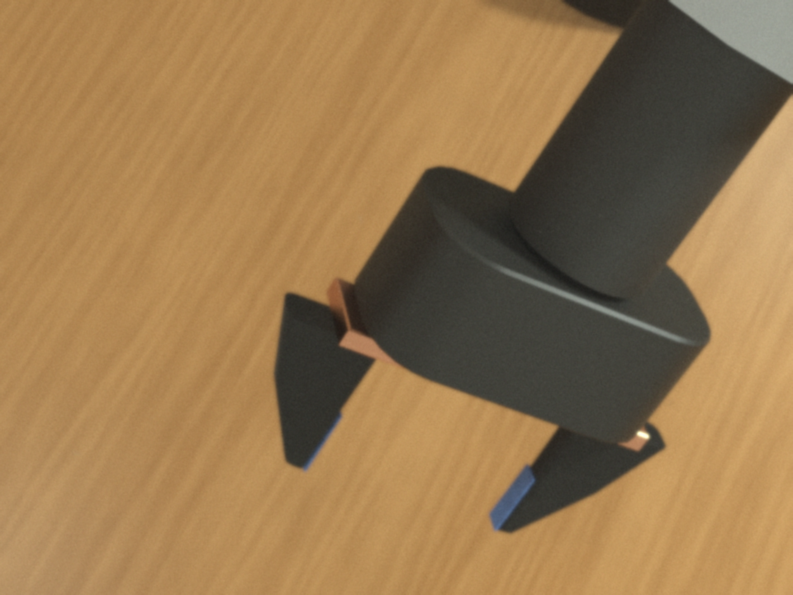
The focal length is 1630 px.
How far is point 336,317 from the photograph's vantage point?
0.43m

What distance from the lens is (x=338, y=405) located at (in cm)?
44.0

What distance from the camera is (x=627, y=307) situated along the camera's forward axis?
0.42 m

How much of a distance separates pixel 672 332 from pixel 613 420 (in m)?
0.03

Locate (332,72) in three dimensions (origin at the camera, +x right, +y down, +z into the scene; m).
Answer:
(-0.027, -0.096, 0.696)

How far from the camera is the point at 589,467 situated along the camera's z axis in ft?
1.54

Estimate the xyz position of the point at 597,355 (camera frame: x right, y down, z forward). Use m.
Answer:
(0.052, 0.015, 0.420)

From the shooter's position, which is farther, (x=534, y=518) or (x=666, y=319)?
(x=534, y=518)

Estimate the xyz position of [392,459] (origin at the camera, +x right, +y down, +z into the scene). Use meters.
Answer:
(-0.001, 0.063, 0.634)

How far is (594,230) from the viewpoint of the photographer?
1.321 ft

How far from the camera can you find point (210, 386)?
2.117 ft

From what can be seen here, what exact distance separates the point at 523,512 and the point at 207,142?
27.0cm

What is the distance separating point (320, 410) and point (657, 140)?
118 millimetres

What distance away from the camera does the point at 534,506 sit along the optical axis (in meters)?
0.48

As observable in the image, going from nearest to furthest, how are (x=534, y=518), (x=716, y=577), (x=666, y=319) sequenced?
(x=666, y=319) → (x=534, y=518) → (x=716, y=577)

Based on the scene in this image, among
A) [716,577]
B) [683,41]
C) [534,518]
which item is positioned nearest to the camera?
[683,41]

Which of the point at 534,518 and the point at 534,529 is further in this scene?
the point at 534,529

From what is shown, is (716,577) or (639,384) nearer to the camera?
(639,384)

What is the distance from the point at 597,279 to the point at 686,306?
0.146 feet

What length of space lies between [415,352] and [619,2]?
315 millimetres

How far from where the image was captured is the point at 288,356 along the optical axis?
16.79 inches

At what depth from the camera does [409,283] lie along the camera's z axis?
40.9 cm

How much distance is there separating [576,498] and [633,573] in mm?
152
